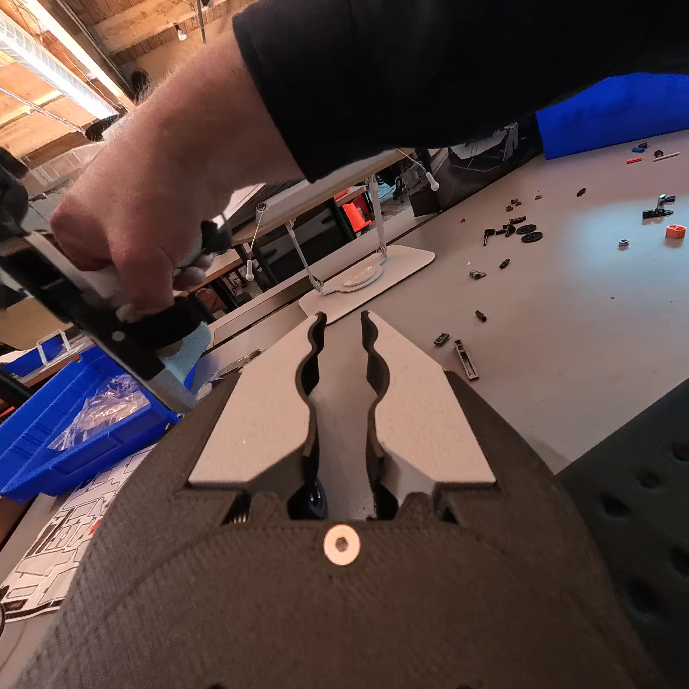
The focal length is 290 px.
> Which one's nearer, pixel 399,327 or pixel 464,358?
Pixel 464,358
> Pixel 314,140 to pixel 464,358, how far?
8.1 inches
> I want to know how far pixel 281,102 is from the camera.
5.4 inches
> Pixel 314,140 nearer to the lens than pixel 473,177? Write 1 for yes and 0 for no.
1
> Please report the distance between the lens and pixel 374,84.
5.2 inches
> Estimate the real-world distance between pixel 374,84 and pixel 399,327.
9.6 inches
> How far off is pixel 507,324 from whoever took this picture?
10.9 inches
